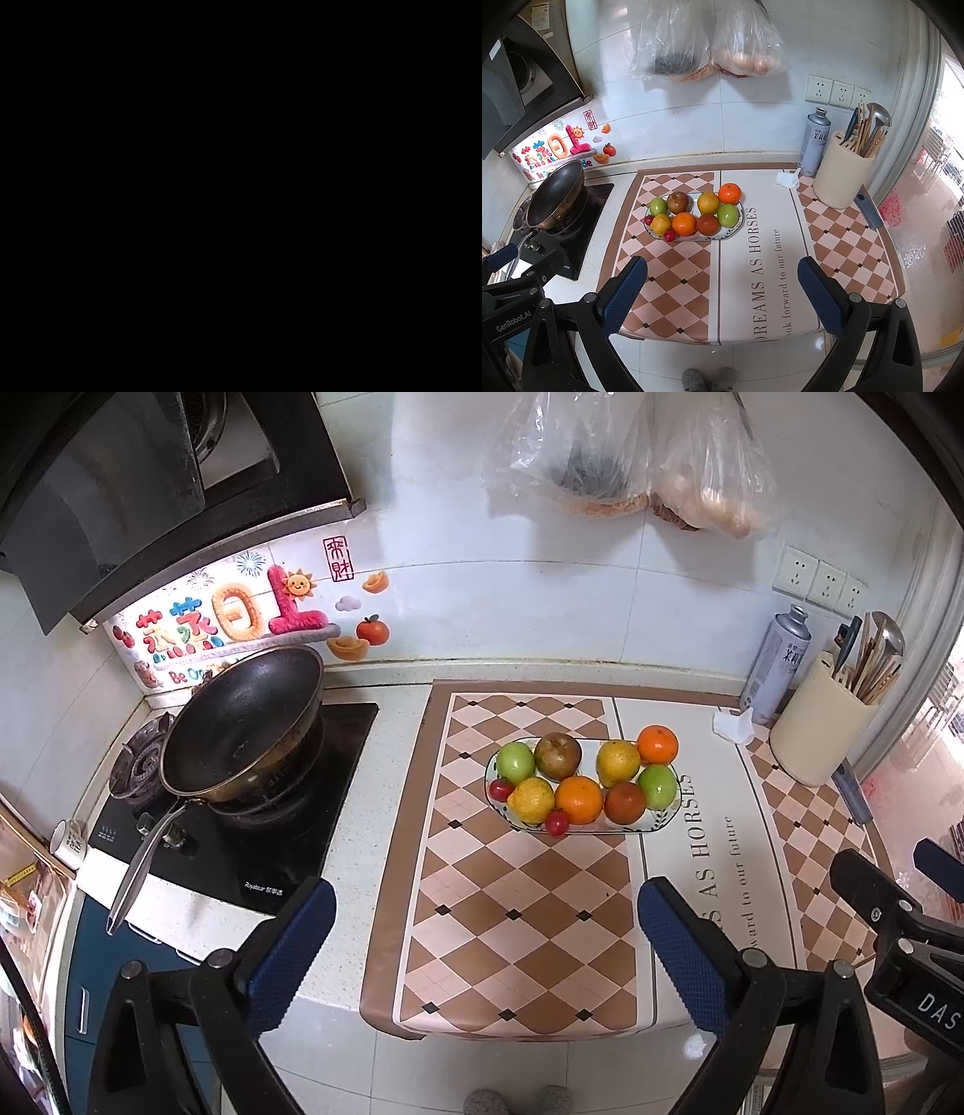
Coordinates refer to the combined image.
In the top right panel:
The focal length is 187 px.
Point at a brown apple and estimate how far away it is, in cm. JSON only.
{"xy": [678, 202], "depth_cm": 49.4}
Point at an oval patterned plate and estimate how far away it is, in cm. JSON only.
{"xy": [737, 224], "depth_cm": 48.3}
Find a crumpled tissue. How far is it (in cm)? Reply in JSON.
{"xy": [789, 179], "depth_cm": 59.8}
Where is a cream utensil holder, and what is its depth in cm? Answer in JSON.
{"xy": [842, 173], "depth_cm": 43.3}
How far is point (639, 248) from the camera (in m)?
0.477
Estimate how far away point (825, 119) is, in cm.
46.5
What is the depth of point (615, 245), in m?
0.484
